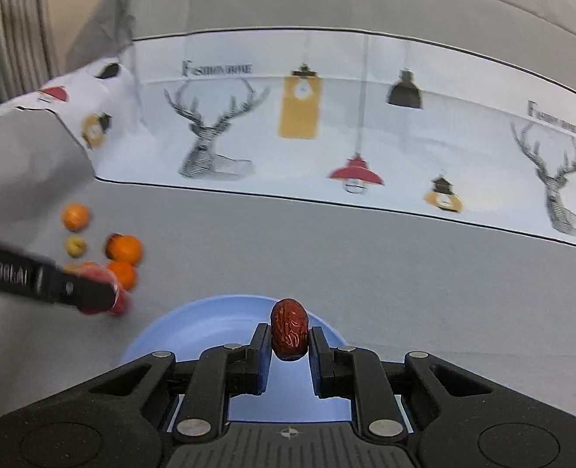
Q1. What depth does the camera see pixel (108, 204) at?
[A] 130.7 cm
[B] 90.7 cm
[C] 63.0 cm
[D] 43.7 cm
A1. [D]

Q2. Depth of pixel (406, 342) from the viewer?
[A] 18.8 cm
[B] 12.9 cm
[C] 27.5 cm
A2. [C]

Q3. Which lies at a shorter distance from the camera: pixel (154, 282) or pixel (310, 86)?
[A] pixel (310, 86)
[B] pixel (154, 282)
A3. [B]

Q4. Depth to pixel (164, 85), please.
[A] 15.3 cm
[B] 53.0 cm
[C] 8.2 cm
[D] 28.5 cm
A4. [B]

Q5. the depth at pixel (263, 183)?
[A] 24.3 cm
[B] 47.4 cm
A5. [B]

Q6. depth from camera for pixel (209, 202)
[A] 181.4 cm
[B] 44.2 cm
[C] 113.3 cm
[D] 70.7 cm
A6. [B]

